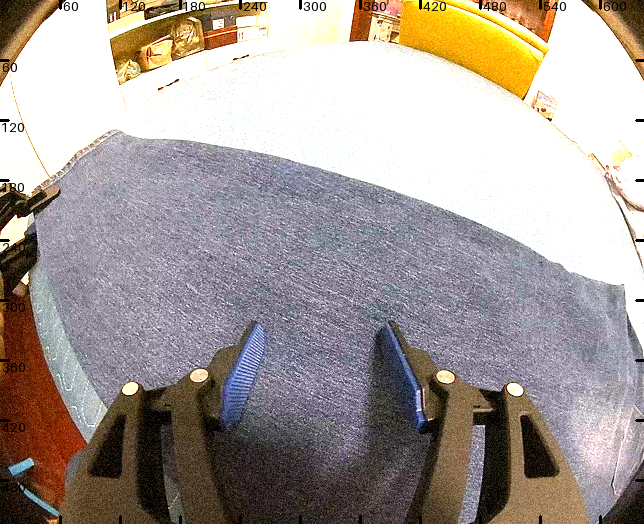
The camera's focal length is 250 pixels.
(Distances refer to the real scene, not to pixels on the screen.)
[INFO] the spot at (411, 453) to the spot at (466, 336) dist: 6.9cm
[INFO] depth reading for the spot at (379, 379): 10.7cm
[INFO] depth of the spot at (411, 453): 8.7cm
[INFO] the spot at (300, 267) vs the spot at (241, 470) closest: The spot at (241, 470)
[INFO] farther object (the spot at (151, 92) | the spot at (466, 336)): The spot at (151, 92)
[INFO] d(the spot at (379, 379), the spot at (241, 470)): 7.8cm
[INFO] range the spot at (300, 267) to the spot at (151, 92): 49.7cm
